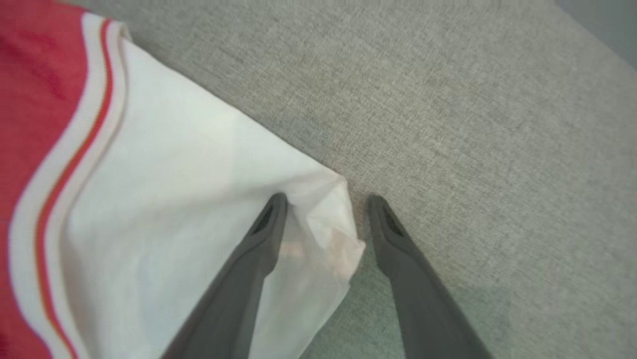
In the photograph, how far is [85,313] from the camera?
0.084m

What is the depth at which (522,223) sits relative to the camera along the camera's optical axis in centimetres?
10.0

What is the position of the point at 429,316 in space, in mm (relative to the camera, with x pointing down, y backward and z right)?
(35, -61, 29)

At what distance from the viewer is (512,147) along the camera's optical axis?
0.100 metres

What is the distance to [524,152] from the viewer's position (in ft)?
0.329

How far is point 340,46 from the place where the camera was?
93 millimetres

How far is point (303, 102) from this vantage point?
9.2 centimetres

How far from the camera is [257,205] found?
0.094m

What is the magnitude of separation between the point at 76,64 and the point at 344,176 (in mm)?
102

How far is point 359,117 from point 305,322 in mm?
82

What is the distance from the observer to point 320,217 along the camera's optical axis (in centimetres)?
9.2

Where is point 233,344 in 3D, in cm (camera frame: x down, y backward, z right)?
(4.2, -6.1, -2.1)

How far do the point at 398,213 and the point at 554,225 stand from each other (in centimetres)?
7.1

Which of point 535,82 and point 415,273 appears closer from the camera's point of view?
point 415,273

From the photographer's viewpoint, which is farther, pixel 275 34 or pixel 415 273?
pixel 275 34

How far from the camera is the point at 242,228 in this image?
9.3cm

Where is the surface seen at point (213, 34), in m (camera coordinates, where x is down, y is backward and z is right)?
(-0.053, -0.089, -0.038)

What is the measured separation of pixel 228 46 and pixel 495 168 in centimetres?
11.6

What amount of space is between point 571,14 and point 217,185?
175mm

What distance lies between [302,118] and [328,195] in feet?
0.100
